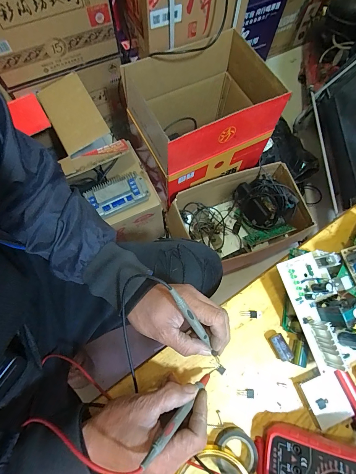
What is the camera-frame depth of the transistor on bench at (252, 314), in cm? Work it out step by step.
Edge pixels: (239, 314), (262, 314)
Real span parallel to the image plane ≈ 3.2 cm
Span in the image = 262 - 239 = 23 px
Focal length ≈ 260 px
Distance = focal length · real span / span in the image = 260 · 3.2 / 23 = 36.2 cm
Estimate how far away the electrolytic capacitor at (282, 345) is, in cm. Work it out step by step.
Edge pixels: (273, 334), (290, 362)
Real span parallel to the image plane ≈ 4.4 cm
Span in the image = √((290 - 273)² + (362 - 334)²) = 33 px
Distance = focal length · real span / span in the image = 260 · 4.4 / 33 = 34.7 cm
